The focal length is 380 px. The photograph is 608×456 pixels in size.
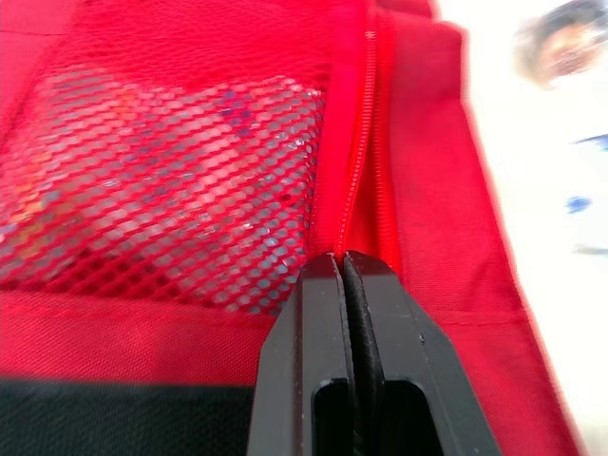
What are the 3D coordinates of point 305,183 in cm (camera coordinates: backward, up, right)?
(-10.9, 1.3, 0.0)

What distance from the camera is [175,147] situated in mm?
110

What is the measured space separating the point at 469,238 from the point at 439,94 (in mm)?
62

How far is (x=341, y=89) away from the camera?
0.414ft

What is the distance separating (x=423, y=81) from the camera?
0.464ft

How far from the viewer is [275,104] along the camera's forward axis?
0.121 m

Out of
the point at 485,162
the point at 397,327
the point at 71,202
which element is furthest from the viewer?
the point at 485,162

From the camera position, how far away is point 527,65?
0.156 metres

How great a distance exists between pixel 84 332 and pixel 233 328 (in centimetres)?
3.3

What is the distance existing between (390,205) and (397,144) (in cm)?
2.5

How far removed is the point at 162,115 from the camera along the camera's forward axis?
0.115 meters

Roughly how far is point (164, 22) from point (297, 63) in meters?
0.052

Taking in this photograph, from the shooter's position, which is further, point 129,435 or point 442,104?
point 442,104

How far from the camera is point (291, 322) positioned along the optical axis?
2.58 inches

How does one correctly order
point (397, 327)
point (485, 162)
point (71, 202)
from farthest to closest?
point (485, 162), point (71, 202), point (397, 327)

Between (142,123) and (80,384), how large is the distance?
2.90 inches

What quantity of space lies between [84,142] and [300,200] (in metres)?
0.064

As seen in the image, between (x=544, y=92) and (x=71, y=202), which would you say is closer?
(x=71, y=202)

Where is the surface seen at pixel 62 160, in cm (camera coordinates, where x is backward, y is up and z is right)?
(-10.2, 1.9, -6.7)

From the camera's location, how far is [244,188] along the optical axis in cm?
10.6

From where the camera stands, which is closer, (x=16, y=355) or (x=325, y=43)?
(x=16, y=355)

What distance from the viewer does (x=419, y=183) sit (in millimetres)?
119

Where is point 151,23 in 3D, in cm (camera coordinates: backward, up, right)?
(-13.4, 7.5, -5.6)
